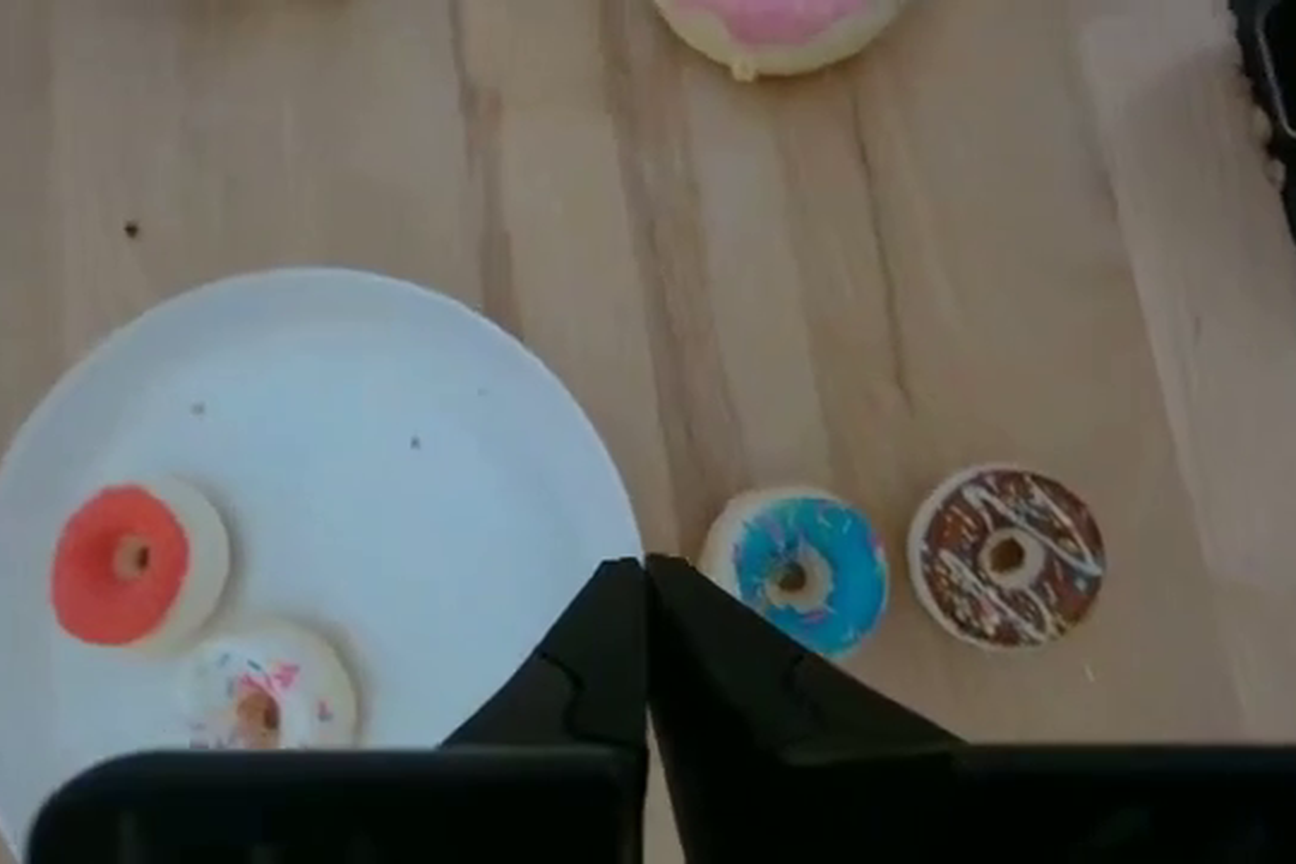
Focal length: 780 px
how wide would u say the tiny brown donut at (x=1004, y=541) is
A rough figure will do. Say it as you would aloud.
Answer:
Five centimetres.
